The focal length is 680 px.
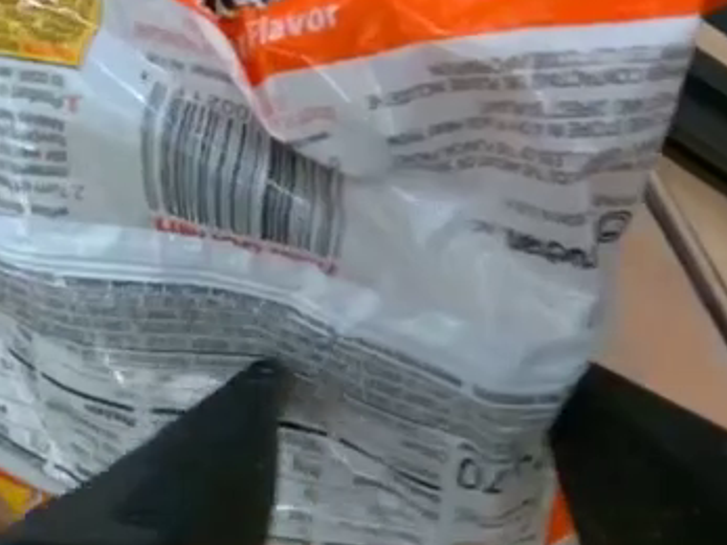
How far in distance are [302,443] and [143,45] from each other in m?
0.06

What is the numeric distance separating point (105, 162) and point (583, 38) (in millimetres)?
66

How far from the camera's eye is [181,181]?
0.315ft

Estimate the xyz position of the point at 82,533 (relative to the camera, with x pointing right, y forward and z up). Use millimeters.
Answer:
(-23, 56, -22)

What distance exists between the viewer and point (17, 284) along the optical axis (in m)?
0.11

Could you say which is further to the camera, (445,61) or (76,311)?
(76,311)

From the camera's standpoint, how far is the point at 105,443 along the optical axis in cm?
11.3

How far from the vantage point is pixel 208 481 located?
69 millimetres

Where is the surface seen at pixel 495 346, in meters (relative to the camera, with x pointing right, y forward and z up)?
(0.017, 0.089, -0.010)

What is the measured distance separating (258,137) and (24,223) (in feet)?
0.14

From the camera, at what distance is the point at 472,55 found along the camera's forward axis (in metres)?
0.08

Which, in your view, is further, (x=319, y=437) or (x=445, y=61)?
(x=319, y=437)

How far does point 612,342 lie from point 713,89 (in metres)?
0.07

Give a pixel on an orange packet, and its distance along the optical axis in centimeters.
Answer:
(300, 195), 9.4 centimeters

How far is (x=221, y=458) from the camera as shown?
0.07 meters

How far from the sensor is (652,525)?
0.07 m

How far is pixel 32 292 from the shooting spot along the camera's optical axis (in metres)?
0.11
